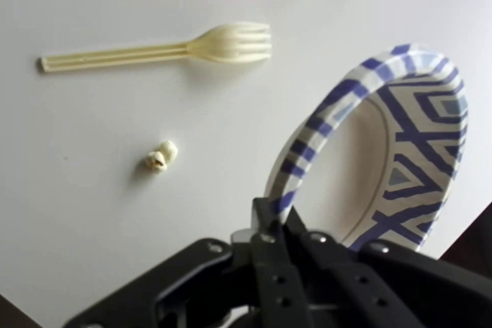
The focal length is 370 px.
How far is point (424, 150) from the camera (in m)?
0.20
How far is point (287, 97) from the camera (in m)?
0.28
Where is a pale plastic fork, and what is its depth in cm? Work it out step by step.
Pixel: (234, 43)
Opposite edges: (41, 65), (270, 39)
Size in pixels = √((270 - 41)² + (65 - 39)²) = 230 px
Real size ≈ 14.7 cm
Distance = focal length · real size / size in pixels = 370 · 14.7 / 230 = 23.6 cm
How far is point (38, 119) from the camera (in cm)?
21.7
